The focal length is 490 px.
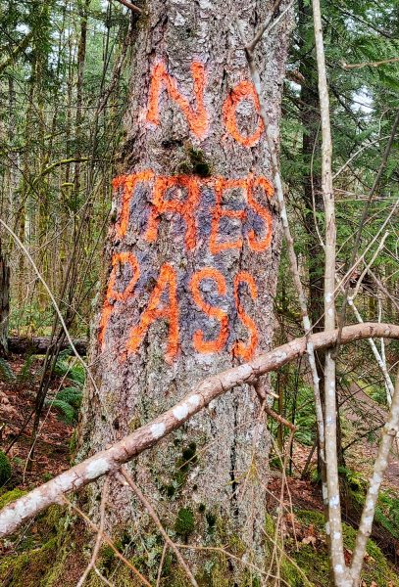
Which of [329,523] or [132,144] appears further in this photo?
[132,144]

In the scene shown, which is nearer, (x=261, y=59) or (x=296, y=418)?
(x=261, y=59)

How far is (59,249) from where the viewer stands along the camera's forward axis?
29.9 feet

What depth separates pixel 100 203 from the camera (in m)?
6.00

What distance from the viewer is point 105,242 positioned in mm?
2184

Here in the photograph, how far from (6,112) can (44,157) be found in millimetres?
767

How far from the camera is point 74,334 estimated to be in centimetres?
628

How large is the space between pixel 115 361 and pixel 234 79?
124 centimetres

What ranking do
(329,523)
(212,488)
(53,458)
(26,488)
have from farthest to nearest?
(53,458), (26,488), (212,488), (329,523)

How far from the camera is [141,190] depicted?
200 cm

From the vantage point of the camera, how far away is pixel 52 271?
5.74 meters

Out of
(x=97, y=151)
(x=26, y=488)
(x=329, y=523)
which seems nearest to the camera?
(x=329, y=523)

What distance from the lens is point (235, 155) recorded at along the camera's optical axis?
1991mm

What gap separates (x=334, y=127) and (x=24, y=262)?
8.33 metres

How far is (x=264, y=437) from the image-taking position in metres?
2.15

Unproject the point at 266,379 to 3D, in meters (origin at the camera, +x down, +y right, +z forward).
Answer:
(0.37, 0.29, 2.13)

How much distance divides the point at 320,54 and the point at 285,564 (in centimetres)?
227

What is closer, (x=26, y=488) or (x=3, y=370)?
(x=26, y=488)

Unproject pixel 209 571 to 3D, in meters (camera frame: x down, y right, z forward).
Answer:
(1.07, 0.04, 1.90)

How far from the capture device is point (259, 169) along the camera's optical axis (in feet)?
6.72

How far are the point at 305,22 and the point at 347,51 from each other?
1.67ft

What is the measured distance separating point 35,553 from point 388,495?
6.19m

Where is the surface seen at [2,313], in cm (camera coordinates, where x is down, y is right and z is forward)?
(25, -250, 627)
